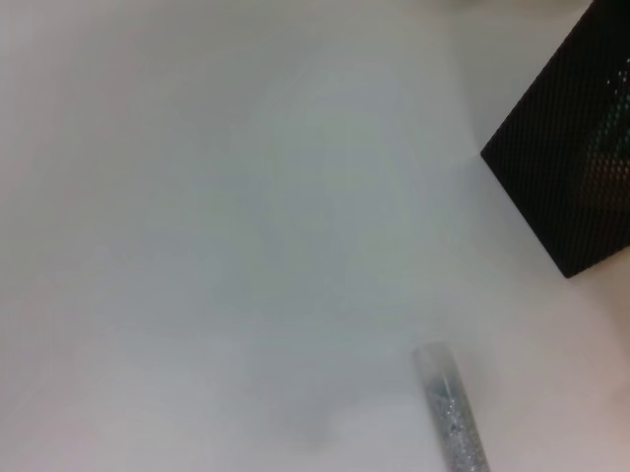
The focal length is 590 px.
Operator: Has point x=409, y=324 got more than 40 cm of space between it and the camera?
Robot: Nope.
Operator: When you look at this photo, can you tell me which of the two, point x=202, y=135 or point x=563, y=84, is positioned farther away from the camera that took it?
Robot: Point x=202, y=135, by depth.
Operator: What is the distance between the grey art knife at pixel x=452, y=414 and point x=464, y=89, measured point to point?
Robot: I get 15.7 cm.
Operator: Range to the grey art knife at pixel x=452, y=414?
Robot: Its depth is about 23.8 cm.
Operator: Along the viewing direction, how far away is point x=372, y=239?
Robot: 26.8 cm, roughly.
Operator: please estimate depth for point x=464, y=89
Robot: Its depth is about 29.8 cm.
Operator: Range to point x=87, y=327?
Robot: I'd estimate 24.4 cm.
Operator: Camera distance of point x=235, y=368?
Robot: Depth: 24.4 cm.
